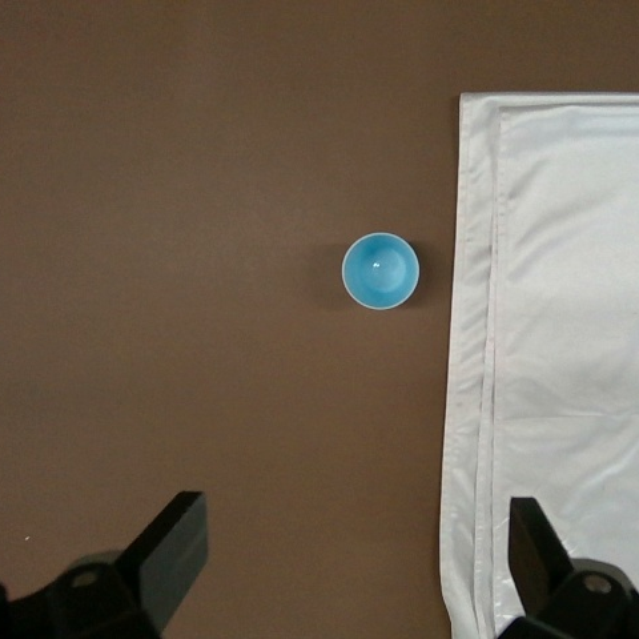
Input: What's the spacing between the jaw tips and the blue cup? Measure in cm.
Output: Straight-line range from the fingertips to the blue cup: 45.0 centimeters.
